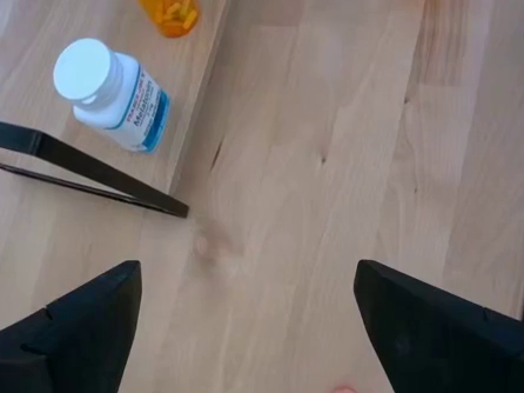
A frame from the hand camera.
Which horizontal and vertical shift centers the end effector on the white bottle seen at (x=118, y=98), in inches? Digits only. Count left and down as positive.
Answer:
(+2.7, -1.7)
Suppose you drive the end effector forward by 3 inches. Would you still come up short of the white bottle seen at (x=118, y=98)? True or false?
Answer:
true
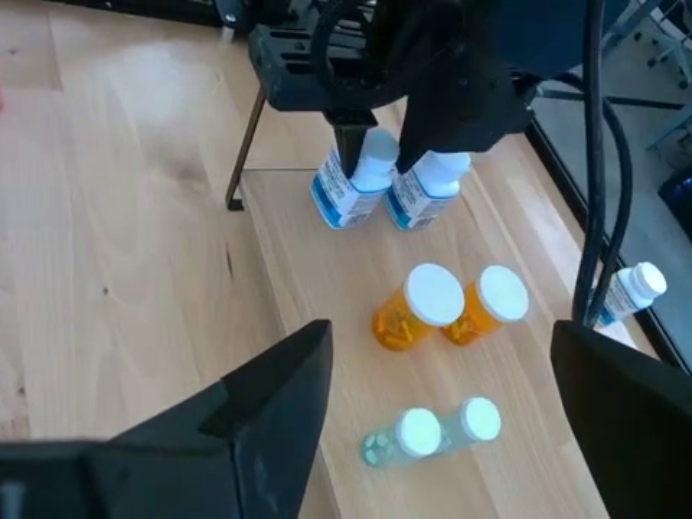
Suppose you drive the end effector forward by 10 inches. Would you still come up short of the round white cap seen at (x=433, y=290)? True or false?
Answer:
false
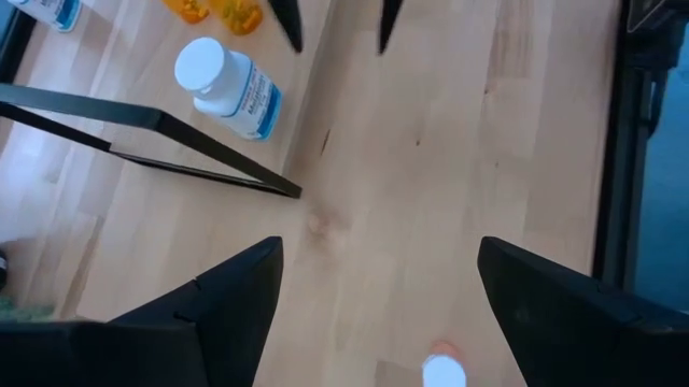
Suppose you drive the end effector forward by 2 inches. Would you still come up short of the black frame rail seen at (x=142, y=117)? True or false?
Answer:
true
